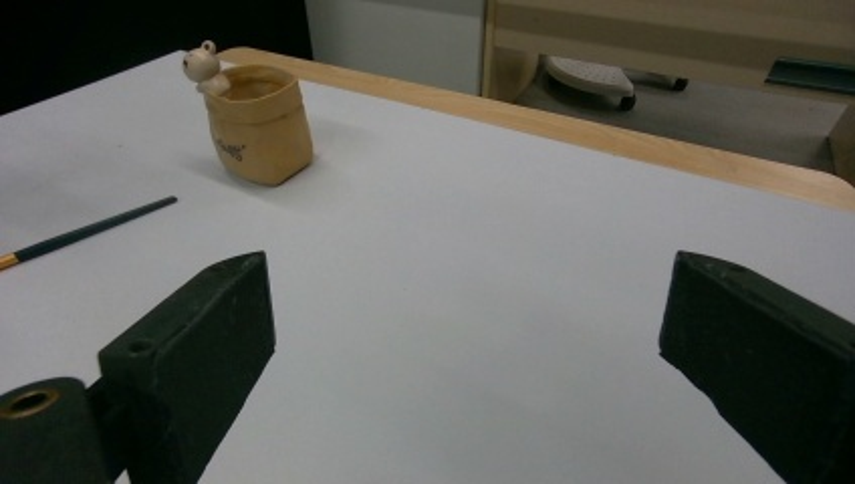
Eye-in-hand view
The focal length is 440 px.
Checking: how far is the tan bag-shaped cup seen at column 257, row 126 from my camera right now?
~332 millimetres
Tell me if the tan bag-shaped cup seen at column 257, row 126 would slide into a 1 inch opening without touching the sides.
no
